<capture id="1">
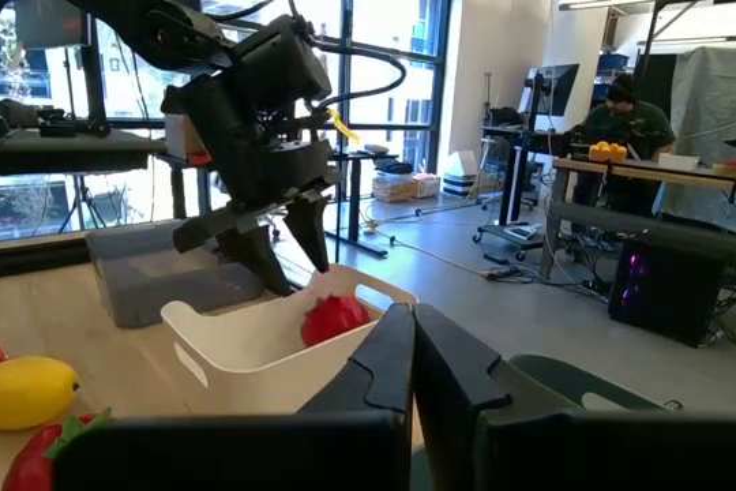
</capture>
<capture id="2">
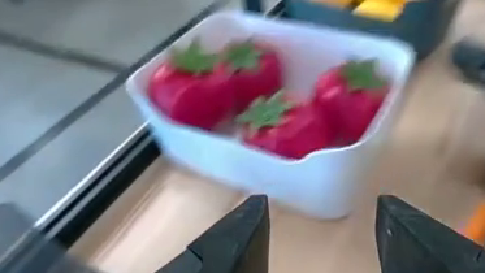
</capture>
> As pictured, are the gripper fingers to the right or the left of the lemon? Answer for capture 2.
left
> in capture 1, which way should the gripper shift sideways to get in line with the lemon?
left
